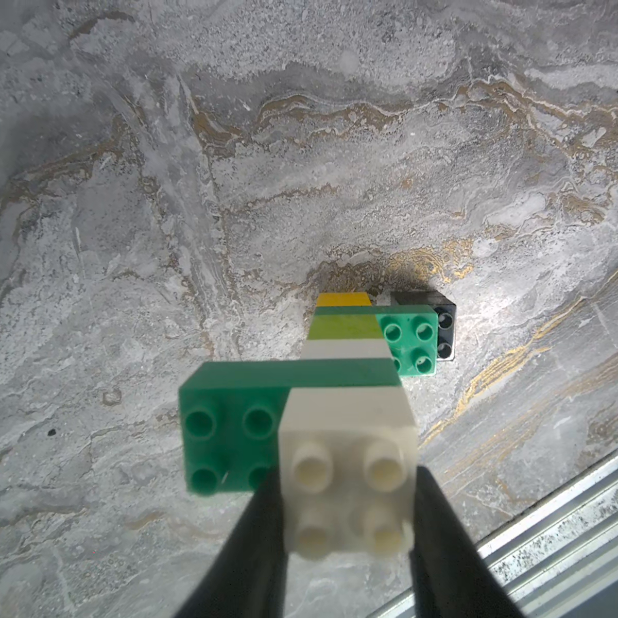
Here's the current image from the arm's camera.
Distance of the white brick near <346, 430> relative to the green head brick near <233, 395>?
1: 4 cm
2: 2 cm
1
Does the white brick near <346, 430> have a width larger than 2 cm?
1: Yes
2: No
1
